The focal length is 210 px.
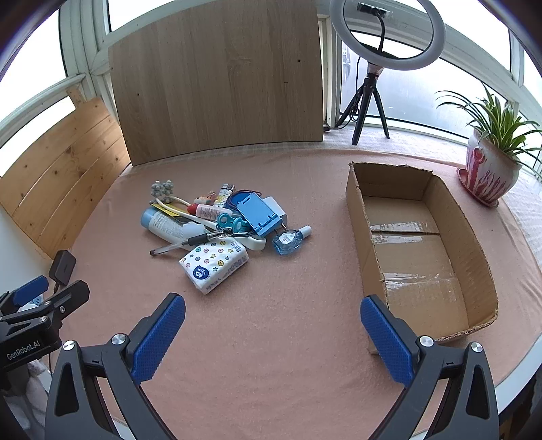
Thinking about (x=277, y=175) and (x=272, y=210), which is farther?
(x=277, y=175)

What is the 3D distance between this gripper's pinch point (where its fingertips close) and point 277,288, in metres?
0.115

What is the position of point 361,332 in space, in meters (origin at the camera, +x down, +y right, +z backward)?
(0.107, 0.098, -0.195)

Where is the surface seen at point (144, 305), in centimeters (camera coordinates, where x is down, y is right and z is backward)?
(9.7, -17.2, -23.4)

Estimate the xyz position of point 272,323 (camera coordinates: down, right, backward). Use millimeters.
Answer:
(98, 1, -215)

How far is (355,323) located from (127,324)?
29.1cm

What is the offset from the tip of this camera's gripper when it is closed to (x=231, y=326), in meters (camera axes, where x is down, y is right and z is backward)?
(0.067, -0.046, -0.085)

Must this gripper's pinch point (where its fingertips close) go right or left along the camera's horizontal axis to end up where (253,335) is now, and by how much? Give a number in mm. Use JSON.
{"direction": "left", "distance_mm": 21}

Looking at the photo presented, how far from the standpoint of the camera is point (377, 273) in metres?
0.175

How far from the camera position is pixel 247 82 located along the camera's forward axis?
14.87 inches

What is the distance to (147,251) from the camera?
29.2cm

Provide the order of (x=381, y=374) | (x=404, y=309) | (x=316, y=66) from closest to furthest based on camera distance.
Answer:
(x=381, y=374) < (x=404, y=309) < (x=316, y=66)

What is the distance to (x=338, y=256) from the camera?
0.856 ft

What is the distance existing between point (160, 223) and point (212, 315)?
0.543ft

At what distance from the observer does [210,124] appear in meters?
0.443

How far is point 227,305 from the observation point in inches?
9.12

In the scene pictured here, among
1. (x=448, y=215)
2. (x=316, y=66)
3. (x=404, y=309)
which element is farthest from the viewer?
(x=316, y=66)

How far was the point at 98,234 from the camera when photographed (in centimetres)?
33.2

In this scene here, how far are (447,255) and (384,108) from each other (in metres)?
0.519

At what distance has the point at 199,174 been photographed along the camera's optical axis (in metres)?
0.415

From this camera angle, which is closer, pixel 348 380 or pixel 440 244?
pixel 348 380

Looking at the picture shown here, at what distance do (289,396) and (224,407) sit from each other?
6.7 cm

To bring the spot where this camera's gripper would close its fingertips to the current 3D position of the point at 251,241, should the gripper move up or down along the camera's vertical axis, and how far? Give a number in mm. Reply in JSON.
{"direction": "up", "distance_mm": 27}

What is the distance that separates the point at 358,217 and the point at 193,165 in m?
0.379

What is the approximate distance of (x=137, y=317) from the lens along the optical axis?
22.2cm

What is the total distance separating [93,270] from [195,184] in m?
0.269
